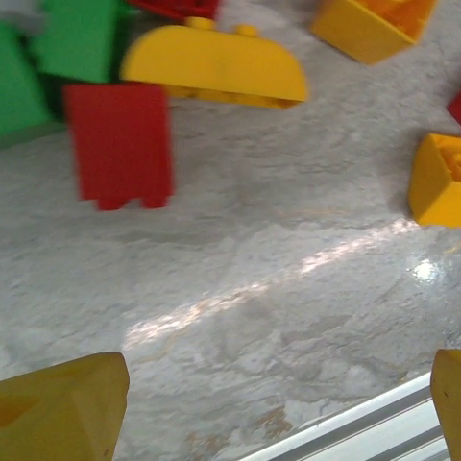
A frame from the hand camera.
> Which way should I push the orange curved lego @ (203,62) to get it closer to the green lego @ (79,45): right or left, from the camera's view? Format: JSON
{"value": "left"}
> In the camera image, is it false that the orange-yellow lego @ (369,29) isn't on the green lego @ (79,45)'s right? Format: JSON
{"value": "yes"}
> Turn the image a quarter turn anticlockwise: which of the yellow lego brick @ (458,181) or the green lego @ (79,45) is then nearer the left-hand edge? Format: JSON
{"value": "the green lego"}
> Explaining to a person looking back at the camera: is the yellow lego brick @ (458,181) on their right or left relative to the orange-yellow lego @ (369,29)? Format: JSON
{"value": "left"}
